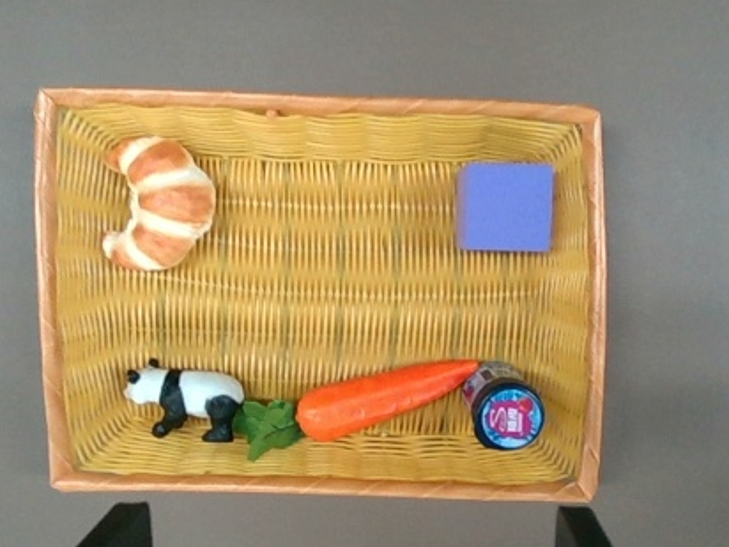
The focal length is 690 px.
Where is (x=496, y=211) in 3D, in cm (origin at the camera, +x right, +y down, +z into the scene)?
(9.2, -4.3, 47.4)

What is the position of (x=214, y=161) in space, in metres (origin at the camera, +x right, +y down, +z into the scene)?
(-0.116, -0.087, 0.542)

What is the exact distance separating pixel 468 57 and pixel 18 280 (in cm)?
39.7

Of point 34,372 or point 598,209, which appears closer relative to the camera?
point 598,209

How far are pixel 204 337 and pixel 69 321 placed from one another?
0.321 ft

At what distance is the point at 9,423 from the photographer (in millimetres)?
557

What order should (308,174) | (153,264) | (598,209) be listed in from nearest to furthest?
(598,209)
(153,264)
(308,174)

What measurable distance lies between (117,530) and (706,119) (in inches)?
21.50

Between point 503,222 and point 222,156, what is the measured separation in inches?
8.84

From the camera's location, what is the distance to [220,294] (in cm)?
54.5

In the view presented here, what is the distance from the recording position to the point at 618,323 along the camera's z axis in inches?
21.51

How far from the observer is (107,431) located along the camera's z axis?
0.527 meters

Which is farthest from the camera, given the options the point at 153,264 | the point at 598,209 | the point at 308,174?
the point at 308,174

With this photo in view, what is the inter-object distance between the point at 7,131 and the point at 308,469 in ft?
1.156

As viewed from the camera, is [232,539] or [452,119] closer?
[452,119]

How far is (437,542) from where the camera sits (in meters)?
0.555

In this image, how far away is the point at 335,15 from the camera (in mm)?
543

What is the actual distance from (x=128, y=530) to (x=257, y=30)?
474mm

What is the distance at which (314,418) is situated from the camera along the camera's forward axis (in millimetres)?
512

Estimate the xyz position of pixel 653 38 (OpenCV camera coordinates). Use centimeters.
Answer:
(23.1, -18.8, 53.8)

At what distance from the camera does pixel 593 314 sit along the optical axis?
18.82 inches

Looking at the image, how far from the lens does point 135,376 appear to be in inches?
20.28

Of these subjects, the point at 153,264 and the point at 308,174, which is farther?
the point at 308,174
